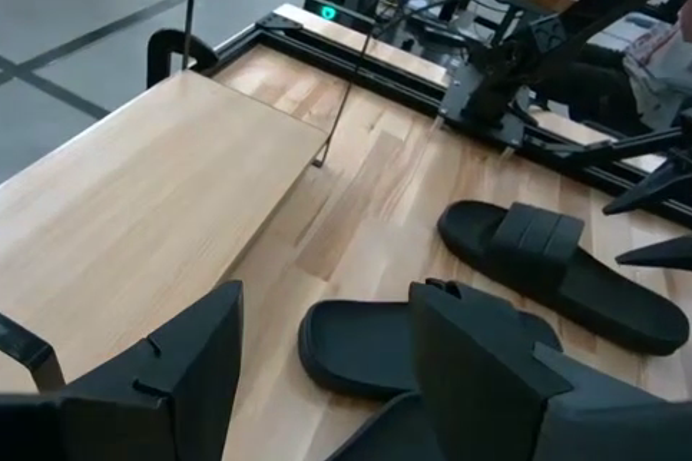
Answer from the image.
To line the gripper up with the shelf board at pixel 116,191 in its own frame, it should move 170 mm left and 60 mm down.
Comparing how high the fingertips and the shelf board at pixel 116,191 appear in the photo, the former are lower.
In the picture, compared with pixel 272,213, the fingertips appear lower.
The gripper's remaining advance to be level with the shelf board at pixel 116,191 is 309 mm.
